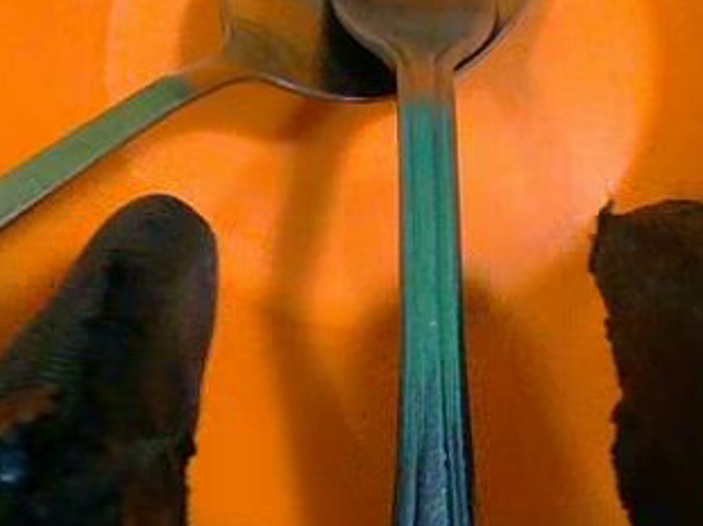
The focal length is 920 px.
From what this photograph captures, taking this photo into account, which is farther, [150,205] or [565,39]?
[565,39]

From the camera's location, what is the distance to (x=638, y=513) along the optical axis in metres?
0.091

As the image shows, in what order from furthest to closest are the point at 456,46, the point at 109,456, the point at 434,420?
the point at 456,46 > the point at 434,420 > the point at 109,456

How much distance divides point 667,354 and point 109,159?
0.301ft

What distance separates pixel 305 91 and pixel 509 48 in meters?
0.035

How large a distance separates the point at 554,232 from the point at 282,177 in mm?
45

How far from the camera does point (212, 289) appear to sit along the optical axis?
0.328ft

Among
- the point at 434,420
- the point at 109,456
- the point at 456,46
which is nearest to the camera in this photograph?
the point at 109,456

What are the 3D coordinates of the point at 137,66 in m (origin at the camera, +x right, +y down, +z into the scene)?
(-0.036, -0.033, 0.154)

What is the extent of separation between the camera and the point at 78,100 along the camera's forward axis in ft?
0.482

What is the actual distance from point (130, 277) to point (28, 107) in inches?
2.83

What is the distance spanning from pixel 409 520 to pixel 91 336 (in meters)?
0.033

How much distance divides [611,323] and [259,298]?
62mm

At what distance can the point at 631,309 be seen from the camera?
0.094 m

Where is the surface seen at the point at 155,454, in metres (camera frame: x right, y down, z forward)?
(-0.016, 0.015, 0.075)

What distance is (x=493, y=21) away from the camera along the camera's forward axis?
140mm

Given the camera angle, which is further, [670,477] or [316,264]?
[316,264]

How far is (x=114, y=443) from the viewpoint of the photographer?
70 mm

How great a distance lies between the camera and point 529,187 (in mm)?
147

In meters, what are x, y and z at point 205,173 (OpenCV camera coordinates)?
(-0.024, -0.015, 0.152)

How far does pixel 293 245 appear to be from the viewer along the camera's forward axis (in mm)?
149

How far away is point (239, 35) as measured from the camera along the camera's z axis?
0.481 feet

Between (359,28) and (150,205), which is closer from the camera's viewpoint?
(150,205)
